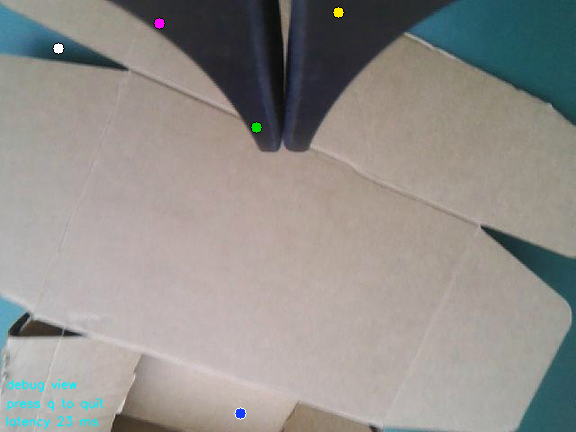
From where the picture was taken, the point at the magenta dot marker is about 0.066 m away.
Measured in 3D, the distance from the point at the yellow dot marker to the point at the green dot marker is 0.045 m.
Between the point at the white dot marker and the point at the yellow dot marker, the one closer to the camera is the point at the yellow dot marker.
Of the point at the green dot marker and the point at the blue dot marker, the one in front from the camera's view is the point at the green dot marker.
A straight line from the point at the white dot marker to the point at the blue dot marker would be 0.377 m long.
